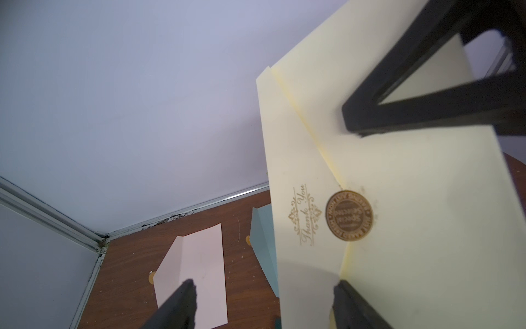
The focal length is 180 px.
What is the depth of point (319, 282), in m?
0.10
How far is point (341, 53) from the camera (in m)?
0.11
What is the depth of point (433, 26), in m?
0.07
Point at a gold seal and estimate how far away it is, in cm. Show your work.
Position in the image: (349, 215)
Endpoints: (325, 215), (372, 215)
Apparent size = 372 - 325 = 47 px
Real size ≈ 2.3 cm
Distance = focal length * real size / apparent size = 180 * 2.3 / 47 = 8.8 cm
